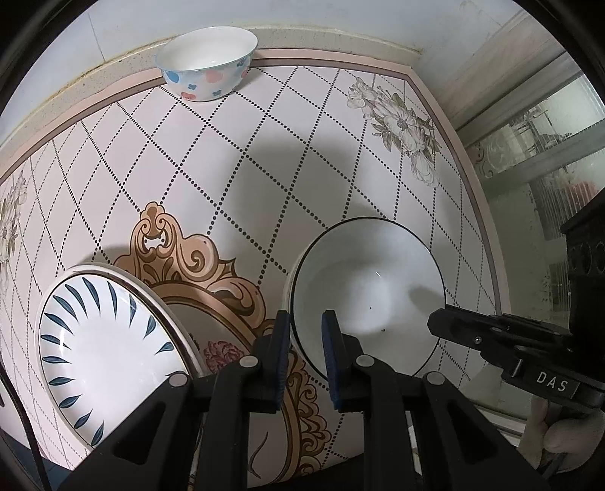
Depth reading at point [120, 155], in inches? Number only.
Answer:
7.3
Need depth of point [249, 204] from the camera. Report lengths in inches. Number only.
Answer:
8.3
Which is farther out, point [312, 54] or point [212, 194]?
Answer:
point [312, 54]
